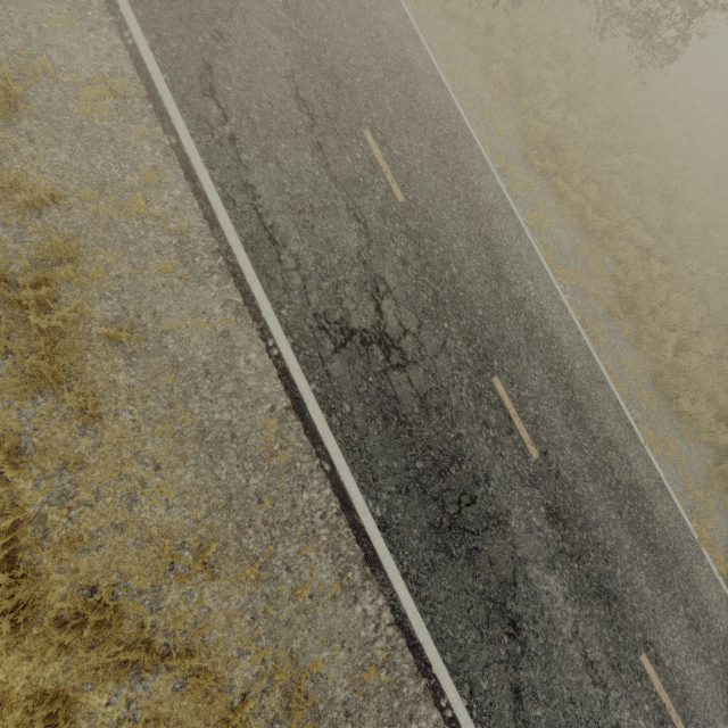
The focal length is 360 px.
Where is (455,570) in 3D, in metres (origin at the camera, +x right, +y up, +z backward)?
(1.47, -3.31, -5.84)

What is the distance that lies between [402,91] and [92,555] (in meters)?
10.6

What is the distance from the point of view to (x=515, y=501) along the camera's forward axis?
21.8ft

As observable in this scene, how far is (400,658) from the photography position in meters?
5.30

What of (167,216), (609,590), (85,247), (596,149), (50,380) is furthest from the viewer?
(596,149)

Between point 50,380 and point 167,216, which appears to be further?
point 167,216

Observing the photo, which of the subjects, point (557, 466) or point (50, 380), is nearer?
point (50, 380)

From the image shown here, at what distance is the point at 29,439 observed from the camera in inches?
169

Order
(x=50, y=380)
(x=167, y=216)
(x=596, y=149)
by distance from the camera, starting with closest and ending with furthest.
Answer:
(x=50, y=380) < (x=167, y=216) < (x=596, y=149)

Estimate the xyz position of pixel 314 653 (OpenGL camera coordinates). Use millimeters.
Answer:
(-663, -3880, -4879)

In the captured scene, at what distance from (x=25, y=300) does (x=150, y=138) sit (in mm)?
3406

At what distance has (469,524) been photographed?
242 inches

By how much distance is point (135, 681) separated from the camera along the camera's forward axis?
4.09 metres

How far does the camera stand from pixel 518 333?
26.2 feet

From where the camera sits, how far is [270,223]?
622 cm

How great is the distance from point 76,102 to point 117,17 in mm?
1997

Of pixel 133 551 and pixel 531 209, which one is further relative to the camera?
pixel 531 209

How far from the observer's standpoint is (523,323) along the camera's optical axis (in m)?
8.16

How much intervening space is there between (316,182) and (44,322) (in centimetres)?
481

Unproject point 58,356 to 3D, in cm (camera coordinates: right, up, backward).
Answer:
(-354, 9, -422)

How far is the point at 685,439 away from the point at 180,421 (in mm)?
12431

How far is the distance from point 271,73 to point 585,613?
11.7m

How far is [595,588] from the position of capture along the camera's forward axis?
6848mm
